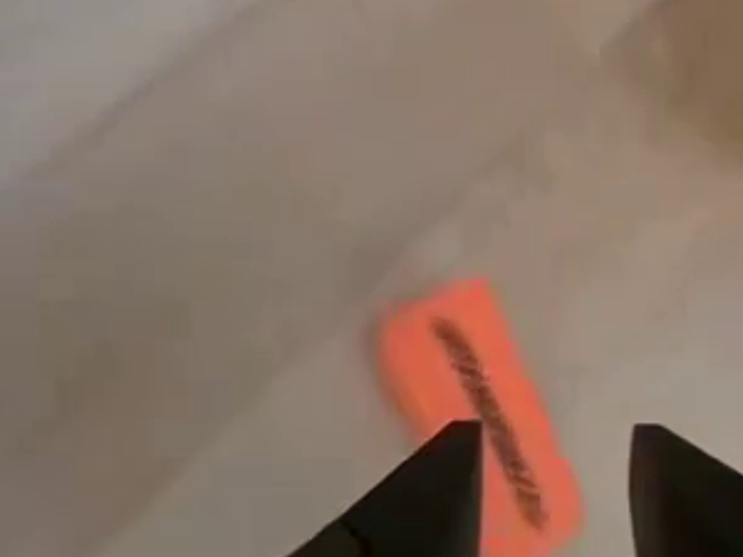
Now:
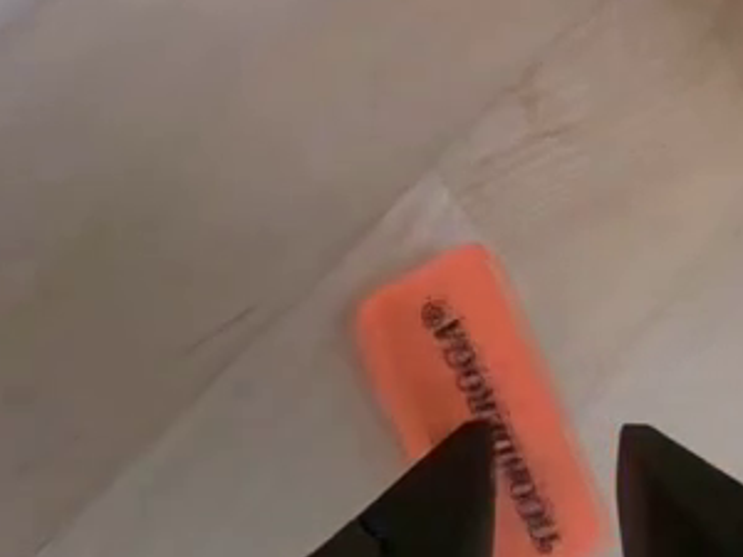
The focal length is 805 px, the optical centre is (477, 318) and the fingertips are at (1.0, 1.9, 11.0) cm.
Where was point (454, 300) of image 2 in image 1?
[459, 321]
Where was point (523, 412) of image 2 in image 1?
[517, 411]
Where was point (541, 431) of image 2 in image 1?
[533, 427]
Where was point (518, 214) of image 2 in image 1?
[512, 251]
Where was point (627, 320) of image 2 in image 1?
[606, 335]
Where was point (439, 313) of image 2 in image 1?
[447, 331]
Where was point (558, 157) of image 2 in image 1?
[544, 207]
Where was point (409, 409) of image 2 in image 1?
[422, 410]
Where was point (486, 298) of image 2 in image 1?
[486, 320]
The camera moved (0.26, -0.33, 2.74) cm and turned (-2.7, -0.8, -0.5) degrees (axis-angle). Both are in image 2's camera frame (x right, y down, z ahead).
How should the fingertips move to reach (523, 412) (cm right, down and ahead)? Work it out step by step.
Match in image 1: (517, 411)
Lens distortion: small
Without the rotation = (517, 411) rotated by (2.7, 0.8, 0.5) degrees = (527, 373)
Disparity in y = 373 − 412 = -39 px
Pixels from centre = 373 − 318 = 55 px
Depth = (focal length × move down − pixels from centre × move ahead) / disparity = (805 × (-0.33) − 55 × 2.74) / (-39) = (-265.65 − 150.7) / (-39) = -416.35 / (-39) = 10.7 cm
Right of the camera = (x − centre x) × depth / focal length = (523 − 477) × 10.7 / 805 = 0.6 cm
Down from the camera = (y − centre y) × depth / focal length = (412 − 318) × 10.7 / 805 = 1.2 cm
From the fingertips = (right, down, depth) − fingertips = (0.6, 1.2, 10.7) − (1.0, 1.9, 11.0) = (-0.4, -0.7, -0.3) cm
Between the fingers? yes
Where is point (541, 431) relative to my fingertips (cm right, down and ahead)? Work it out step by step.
Match in image 1: (533, 427)
Lens distortion: small
Without the rotation = (533, 427) rotated by (2.7, 0.8, 0.5) degrees = (543, 389)
Disparity in y = 389 − 431 = -42 px
Pixels from centre = 389 − 318 = 71 px
Depth = (focal length × move down − pixels from centre × move ahead) / disparity = (805 × (-0.33) − 71 × 2.74) / (-42) = (-265.65 − 194.54) / (-42) = -460.19 / (-42) = 11.0 cm
Right of the camera = (x − centre x) × depth / focal length = (541 − 477) × 11.0 / 805 = 0.9 cm
Down from the camera = (y − centre y) × depth / focal length = (431 − 318) × 11.0 / 805 = 1.5 cm
From the fingertips = (right, down, depth) − fingertips = (0.9, 1.5, 11.0) − (1.0, 1.9, 11.0) = (-0.1, -0.4, 0.0) cm
Between the fingers? yes
